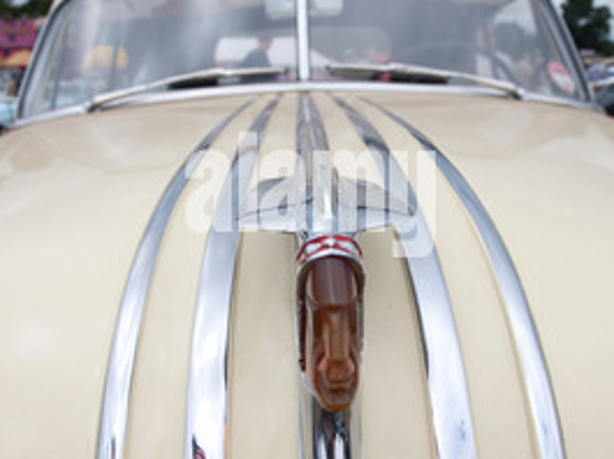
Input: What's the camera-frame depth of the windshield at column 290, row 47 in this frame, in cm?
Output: 213.8 cm
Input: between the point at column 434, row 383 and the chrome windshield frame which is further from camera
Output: the chrome windshield frame
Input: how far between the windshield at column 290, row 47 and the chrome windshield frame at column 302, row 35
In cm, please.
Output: 3.6 cm
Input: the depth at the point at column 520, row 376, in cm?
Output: 110.7 cm
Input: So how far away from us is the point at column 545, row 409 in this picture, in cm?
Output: 108.6 cm
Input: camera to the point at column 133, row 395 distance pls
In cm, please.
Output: 110.1 cm
